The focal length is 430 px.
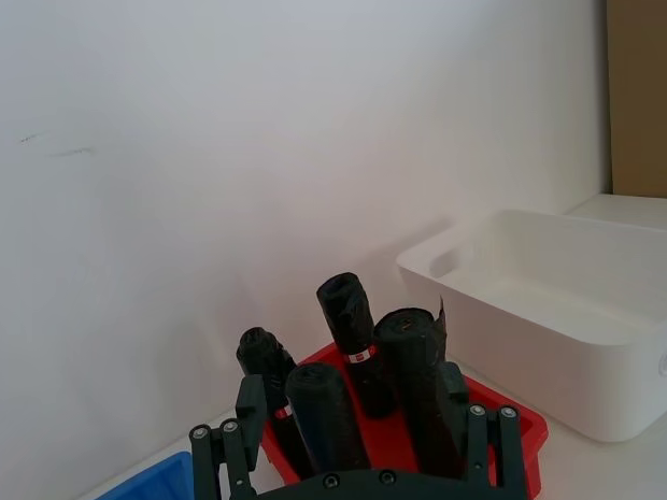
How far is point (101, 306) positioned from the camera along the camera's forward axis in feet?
1.464

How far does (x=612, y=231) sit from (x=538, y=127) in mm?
324

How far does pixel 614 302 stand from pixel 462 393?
431mm

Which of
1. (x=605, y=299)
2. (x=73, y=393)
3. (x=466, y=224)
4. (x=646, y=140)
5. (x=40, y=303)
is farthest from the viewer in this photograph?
(x=646, y=140)

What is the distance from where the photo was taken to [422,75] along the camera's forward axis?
59.1 centimetres

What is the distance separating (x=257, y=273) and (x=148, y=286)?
0.412ft

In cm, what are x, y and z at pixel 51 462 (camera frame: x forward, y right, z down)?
(44.9, -29.9, 22.6)

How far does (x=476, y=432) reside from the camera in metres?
0.150

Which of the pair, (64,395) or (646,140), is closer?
(64,395)

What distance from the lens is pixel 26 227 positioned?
1.317 ft

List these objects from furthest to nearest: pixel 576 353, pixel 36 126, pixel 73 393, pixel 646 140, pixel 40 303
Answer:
pixel 646 140
pixel 73 393
pixel 40 303
pixel 36 126
pixel 576 353

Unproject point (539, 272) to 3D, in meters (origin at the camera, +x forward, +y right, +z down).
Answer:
(0.572, 0.279, 0.030)

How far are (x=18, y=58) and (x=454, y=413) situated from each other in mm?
459

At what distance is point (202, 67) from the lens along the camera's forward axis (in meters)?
0.453

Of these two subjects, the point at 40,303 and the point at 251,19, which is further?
the point at 251,19

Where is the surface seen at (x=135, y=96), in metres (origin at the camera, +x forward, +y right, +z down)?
(0.427, -0.202, -0.157)

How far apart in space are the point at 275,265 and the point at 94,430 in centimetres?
27.2

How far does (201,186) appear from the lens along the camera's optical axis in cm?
47.5

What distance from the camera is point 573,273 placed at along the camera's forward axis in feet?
1.728

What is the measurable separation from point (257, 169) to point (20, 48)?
24.5cm

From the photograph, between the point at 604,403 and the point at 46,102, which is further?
the point at 46,102

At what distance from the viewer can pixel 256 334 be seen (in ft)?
1.209

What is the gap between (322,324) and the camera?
58.7 cm
